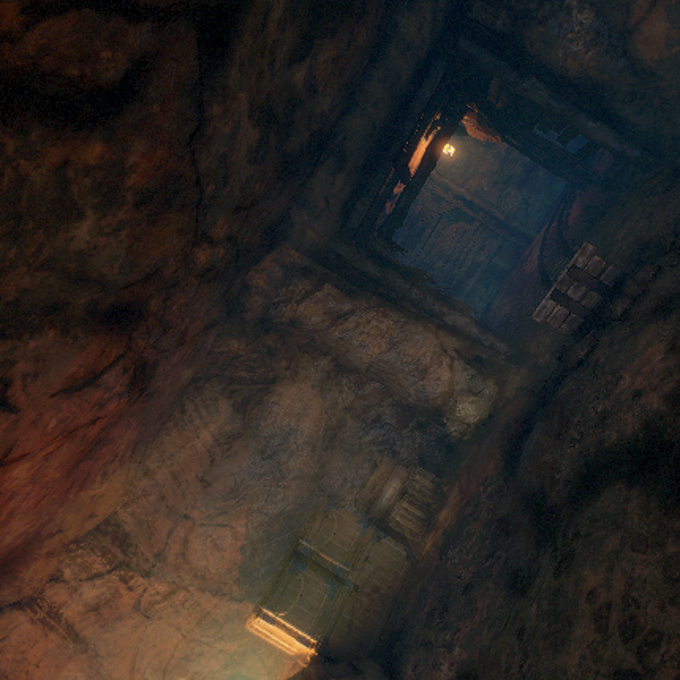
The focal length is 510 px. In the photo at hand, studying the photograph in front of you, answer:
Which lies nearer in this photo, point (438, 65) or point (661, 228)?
point (661, 228)

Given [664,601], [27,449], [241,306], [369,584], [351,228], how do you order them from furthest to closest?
[351,228], [241,306], [369,584], [27,449], [664,601]

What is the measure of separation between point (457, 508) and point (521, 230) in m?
12.5

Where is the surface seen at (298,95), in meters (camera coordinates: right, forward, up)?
(-0.52, 6.85, 3.08)

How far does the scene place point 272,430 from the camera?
10666 millimetres

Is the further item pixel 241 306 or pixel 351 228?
pixel 351 228

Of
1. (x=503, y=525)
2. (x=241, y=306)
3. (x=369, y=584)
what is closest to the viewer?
(x=503, y=525)

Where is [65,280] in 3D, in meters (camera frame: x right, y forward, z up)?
(-2.42, 4.66, 0.49)

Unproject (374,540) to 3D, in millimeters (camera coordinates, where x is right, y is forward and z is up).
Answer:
(553, 7881, -3258)

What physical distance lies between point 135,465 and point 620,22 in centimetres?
1066

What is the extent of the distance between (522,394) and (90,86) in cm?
658

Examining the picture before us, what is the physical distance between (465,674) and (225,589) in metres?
7.02

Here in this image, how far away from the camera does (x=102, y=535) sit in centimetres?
862

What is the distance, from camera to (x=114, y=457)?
8.01 meters

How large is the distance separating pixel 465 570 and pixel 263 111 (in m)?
5.98

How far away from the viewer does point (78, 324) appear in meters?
5.20

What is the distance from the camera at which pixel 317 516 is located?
792 cm

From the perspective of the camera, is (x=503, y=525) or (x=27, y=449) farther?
(x=503, y=525)

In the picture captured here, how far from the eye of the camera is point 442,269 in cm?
1868

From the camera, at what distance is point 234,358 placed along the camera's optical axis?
9803 millimetres

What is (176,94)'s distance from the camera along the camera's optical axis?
4.30 metres

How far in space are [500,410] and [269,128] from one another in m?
5.43

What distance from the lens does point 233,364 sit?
9.84 metres
